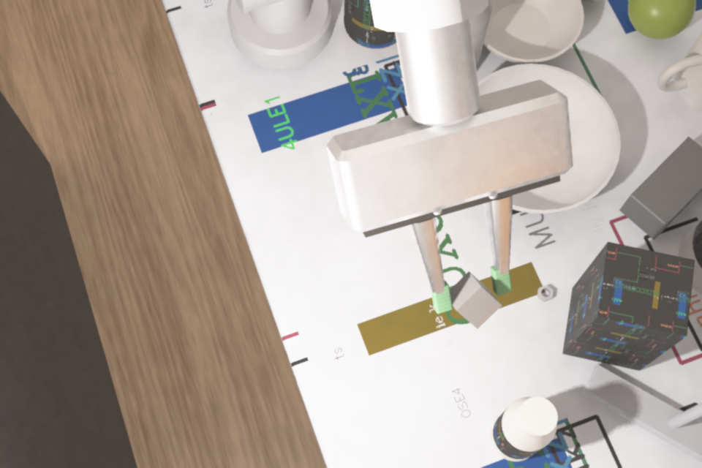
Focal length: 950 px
Ranking the box at column 629, row 306 and the block at column 473, row 300 by distance from the camera, which comes out farther?
the box
The spot at pixel column 627, row 385: more than 2000 mm from the lens or not?
no
Could you estimate how far the bowl at column 533, row 28 is from the camera? Roughly is fine.
about 985 mm
Need to know the nearer one: the spot at pixel column 524, row 28 or the spot at pixel column 571, row 161.
the spot at pixel column 571, row 161
What depth does the camera see the spot at pixel column 661, row 358 at? Roughly is fine.
about 869 mm
